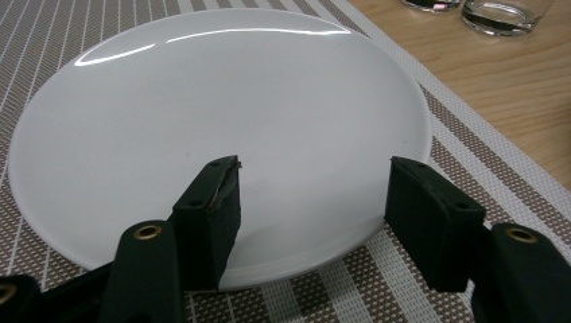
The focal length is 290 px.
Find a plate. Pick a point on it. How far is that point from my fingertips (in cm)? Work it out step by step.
Where the fingertips would meet: pixel (311, 181), depth ≈ 11.4 cm
Plate: pixel (217, 128), depth ≈ 15.6 cm
Ahead = object depth − fingertip depth = 15.6 − 11.4 = 4.2 cm
Right of the fingertips ≈ -4.6 cm
Down from the fingertips ≈ -2.6 cm
Total distance = √(ahead² + right² + down²) = √(4.2² + (-4.6)² + (-2.6)²) = 6.7 cm
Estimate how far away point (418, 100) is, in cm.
15.3
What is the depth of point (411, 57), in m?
0.212
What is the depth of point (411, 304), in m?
0.106
